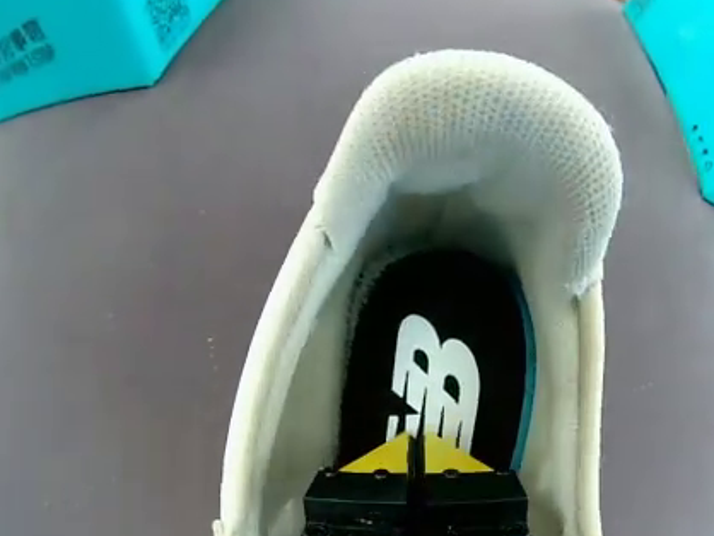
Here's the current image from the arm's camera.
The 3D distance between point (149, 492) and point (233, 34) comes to 0.28 meters.
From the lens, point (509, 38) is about 0.22 meters away.
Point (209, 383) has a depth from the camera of 0.14 meters.
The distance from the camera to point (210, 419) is 0.14 meters.
